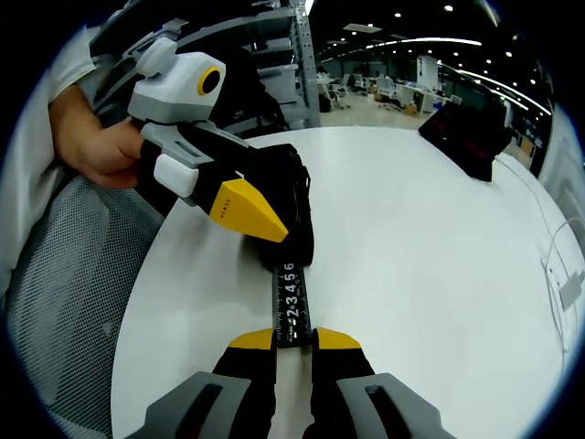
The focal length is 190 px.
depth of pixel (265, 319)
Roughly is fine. Around 14 centimetres
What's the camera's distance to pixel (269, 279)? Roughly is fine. Around 16 centimetres
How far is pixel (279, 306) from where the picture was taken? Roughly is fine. Around 12 centimetres
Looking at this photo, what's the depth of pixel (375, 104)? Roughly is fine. Around 315 centimetres
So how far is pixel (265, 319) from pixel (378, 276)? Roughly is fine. Around 10 centimetres
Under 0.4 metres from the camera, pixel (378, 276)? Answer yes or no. Yes
